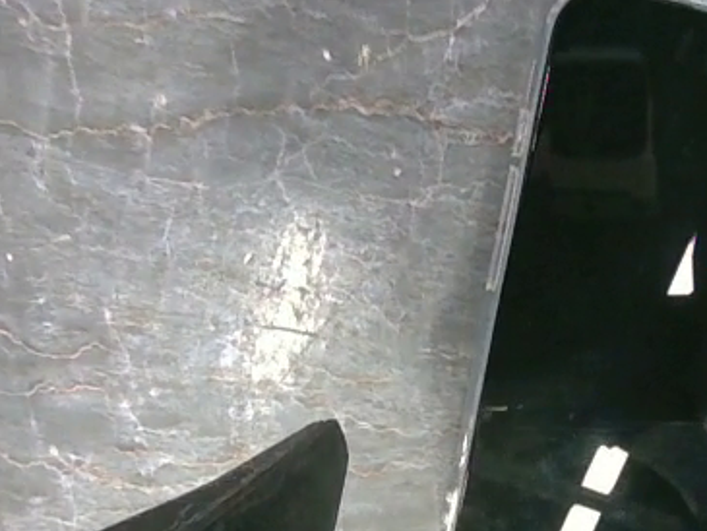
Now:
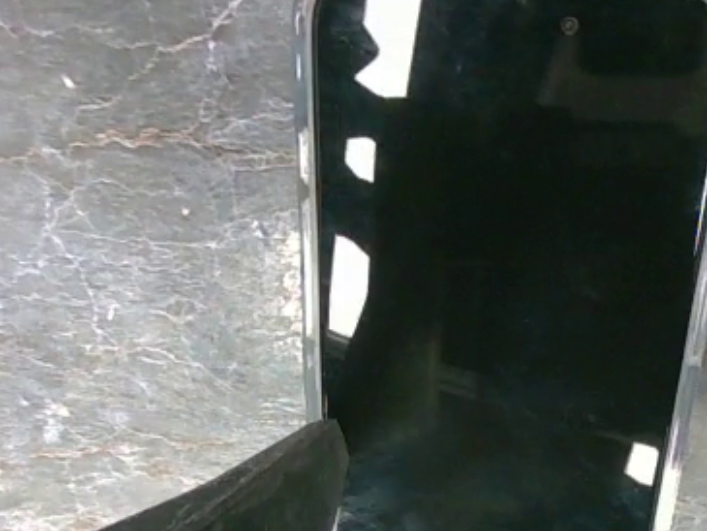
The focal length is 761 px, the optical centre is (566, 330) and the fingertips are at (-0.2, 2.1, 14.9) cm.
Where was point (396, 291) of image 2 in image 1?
[569, 260]
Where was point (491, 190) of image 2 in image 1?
[666, 182]
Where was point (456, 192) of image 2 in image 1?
[637, 181]
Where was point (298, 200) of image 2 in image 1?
[495, 173]
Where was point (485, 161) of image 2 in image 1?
[666, 157]
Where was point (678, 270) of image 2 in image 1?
out of view
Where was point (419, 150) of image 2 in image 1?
[614, 142]
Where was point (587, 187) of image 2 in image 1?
out of view
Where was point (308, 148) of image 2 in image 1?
[527, 132]
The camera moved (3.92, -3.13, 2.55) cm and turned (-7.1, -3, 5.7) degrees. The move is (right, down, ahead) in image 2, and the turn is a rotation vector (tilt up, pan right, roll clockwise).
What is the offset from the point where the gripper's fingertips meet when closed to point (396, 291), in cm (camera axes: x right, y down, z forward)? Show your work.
Match in image 1: (569, 260)
Lens distortion: small
Without the rotation = (569, 260) rotated by (7.1, 3, -5.7) degrees = (597, 161)
Parallax in x = 597 - 396 = 201 px
Pixels from centre = 597 - 566 = 31 px
Depth = (focal length × move right - pixels from centre × move ahead) / parallax = (761 × 3.92 - 31 × 2.55) / 201 = (2983.12 - 79.05) / 201 = 2904.07 / 201 = 14.4 cm
Right of the camera = (x - centre x) × depth / focal length = (396 - 566) × 14.4 / 761 = -3.2 cm
Down from the camera = (y - centre y) × depth / focal length = (291 - 330) × 14.4 / 761 = -0.7 cm
From the fingertips = (right, down, depth) - fingertips = (-3.2, -0.7, 14.4) - (-0.2, 2.1, 14.9) = (-3.0, -2.8, -0.5) cm
Is that point where the fingertips would close? no
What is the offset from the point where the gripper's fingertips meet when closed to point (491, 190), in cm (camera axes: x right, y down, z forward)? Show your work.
Match in image 1: (666, 182)
Lens distortion: small
Without the rotation = (666, 182) rotated by (7.1, 3, -5.7) degrees = (690, 68)
Parallax in x = 690 - 491 = 199 px
Pixels from centre = 690 - 566 = 124 px
Depth = (focal length × move right - pixels from centre × move ahead) / parallax = (761 × 3.92 - 124 × 2.55) / 199 = (2983.12 - 316.2) / 199 = 2666.92 / 199 = 13.4 cm
Right of the camera = (x - centre x) × depth / focal length = (491 - 566) × 13.4 / 761 = -1.3 cm
Down from the camera = (y - centre y) × depth / focal length = (190 - 330) × 13.4 / 761 = -2.5 cm
From the fingertips = (right, down, depth) - fingertips = (-1.3, -2.5, 13.4) - (-0.2, 2.1, 14.9) = (-1.1, -4.6, -1.5) cm
Is that point where the fingertips would close? no
